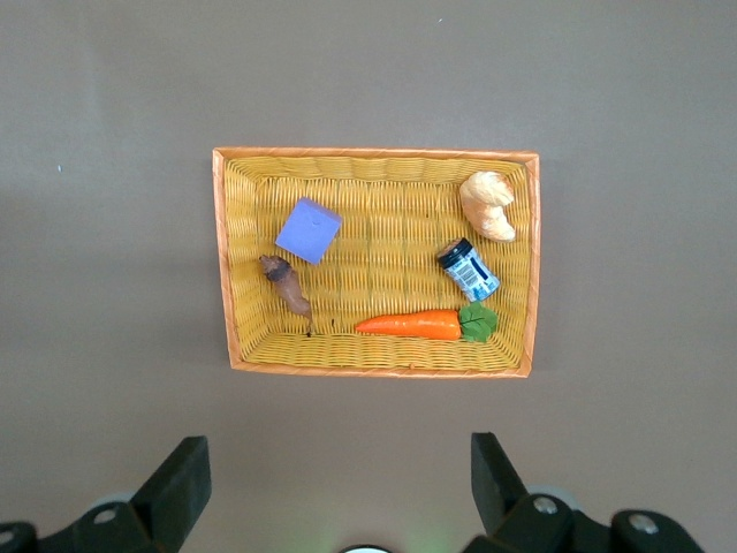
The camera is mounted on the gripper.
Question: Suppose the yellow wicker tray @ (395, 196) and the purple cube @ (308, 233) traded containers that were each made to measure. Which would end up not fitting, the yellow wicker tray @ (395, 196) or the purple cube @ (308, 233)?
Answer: the yellow wicker tray

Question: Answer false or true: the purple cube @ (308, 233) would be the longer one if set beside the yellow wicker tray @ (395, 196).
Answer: false

